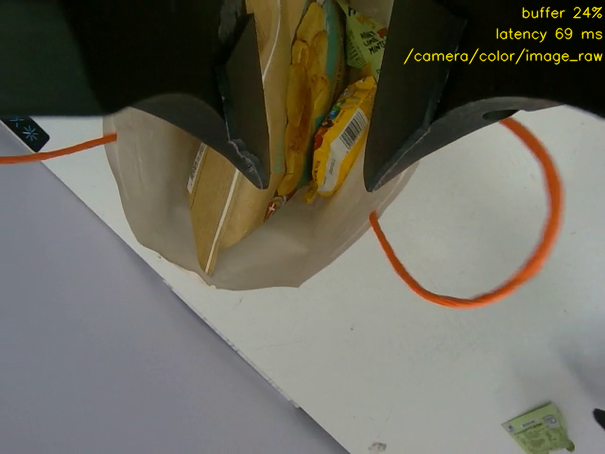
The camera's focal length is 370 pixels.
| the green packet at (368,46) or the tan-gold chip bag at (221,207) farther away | the green packet |
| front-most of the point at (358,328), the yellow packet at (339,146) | the yellow packet at (339,146) |
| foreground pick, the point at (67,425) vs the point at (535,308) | the point at (67,425) |
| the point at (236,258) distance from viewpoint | 0.26 metres |
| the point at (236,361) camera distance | 0.59 metres |
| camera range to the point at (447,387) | 0.61 metres |
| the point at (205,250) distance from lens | 0.25 metres |
